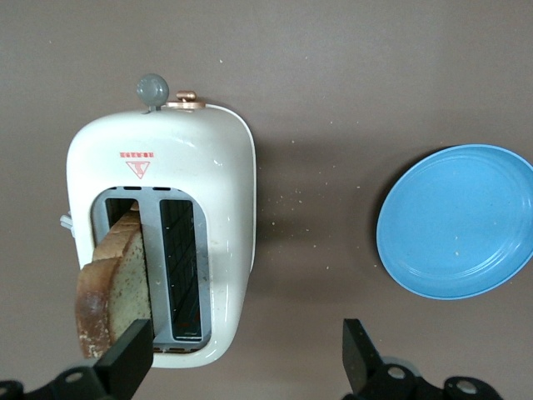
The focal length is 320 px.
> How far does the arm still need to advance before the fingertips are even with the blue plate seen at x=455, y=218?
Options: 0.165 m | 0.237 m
0.237 m
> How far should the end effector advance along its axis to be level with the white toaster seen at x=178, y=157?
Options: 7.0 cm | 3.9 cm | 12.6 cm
7.0 cm
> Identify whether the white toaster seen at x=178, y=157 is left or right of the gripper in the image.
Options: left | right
left
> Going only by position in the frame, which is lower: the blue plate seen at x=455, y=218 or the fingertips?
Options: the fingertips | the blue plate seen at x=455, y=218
the fingertips
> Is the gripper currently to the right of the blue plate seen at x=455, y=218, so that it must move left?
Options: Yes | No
No
